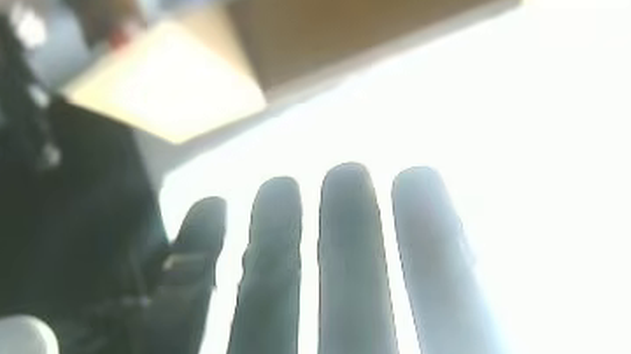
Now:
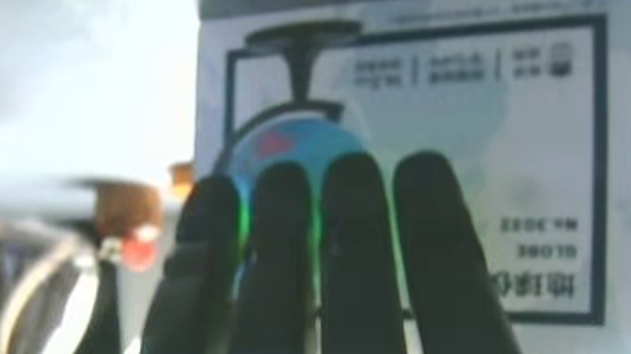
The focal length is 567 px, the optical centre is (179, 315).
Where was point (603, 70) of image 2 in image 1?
out of view
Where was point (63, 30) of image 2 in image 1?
out of view
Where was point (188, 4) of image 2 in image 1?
out of view
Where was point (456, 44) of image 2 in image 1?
out of view
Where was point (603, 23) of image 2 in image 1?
out of view
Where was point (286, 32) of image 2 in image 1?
out of view
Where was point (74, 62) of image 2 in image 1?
out of view
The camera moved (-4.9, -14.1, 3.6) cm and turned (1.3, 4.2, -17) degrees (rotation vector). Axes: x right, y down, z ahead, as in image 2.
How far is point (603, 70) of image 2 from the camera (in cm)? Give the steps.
Same point in image 1: out of view, so can't triangulate
Depth by eye ≈ 16.3 cm
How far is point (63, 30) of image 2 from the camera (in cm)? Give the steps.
Same point in image 1: out of view, so can't triangulate
Depth by eye ≈ 21.3 cm
